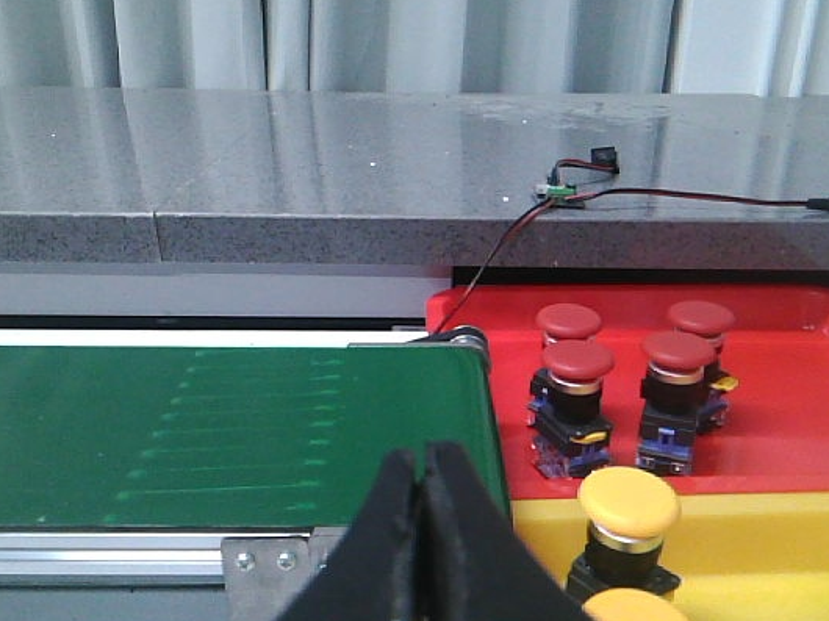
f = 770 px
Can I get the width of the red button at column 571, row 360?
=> Width-wise, the red button at column 571, row 360 comes in at 3.5 cm.
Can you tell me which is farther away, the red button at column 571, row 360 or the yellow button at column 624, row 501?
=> From the camera's viewpoint, the farther of the red button at column 571, row 360 and the yellow button at column 624, row 501 is the red button.
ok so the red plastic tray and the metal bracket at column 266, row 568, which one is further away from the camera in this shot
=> Between the metal bracket at column 266, row 568 and the red plastic tray, the one that lies farther from the camera is the red plastic tray.
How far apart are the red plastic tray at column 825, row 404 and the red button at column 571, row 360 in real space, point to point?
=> Between the red plastic tray at column 825, row 404 and the red button at column 571, row 360, the distance is 21.5 cm.
